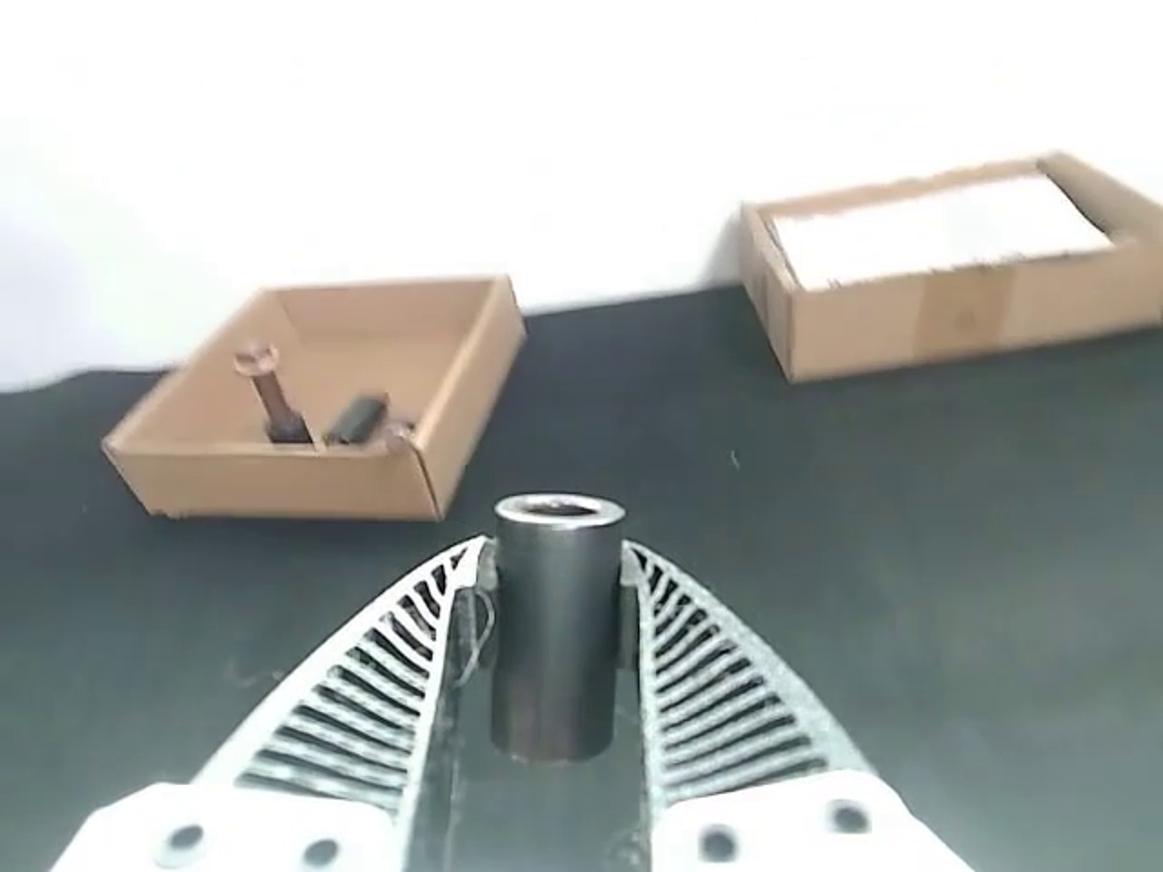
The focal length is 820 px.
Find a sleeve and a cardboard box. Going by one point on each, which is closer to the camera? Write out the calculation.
Sleeve: pixel (556, 620), depth ~ 12.2 cm
Cardboard box: pixel (273, 484), depth ~ 36.2 cm
Compare the depths: 12.2 < 36.2
Answer: sleeve
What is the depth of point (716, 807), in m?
0.079
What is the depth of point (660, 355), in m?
0.440
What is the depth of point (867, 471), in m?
0.347
